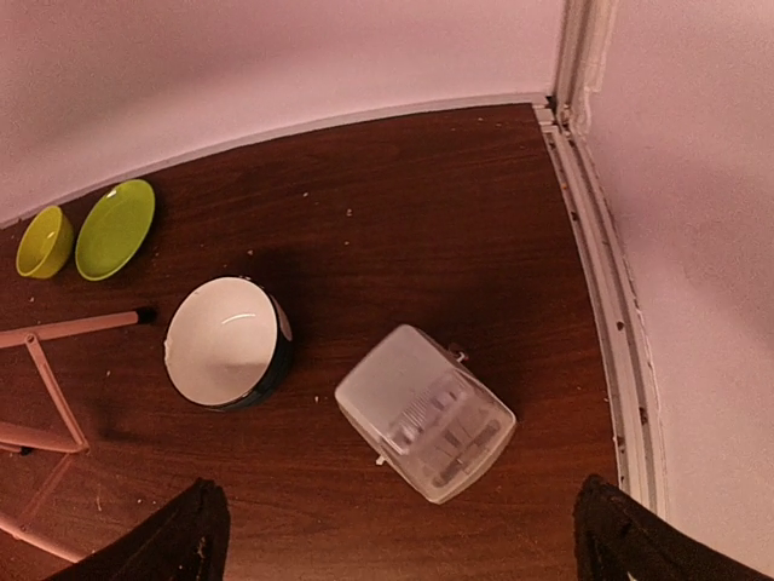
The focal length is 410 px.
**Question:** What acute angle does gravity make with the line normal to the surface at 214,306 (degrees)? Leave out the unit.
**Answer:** 57

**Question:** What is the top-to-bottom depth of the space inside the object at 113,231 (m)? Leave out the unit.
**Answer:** 0.012

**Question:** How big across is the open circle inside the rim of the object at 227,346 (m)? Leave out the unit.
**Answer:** 0.104

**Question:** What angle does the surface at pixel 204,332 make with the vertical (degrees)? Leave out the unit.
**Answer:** 30

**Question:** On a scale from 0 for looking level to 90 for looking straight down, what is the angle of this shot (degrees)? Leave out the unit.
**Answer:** 65

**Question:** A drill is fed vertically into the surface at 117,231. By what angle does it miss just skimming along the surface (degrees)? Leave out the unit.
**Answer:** 86

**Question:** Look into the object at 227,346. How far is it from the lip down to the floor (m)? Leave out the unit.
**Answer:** 0.052

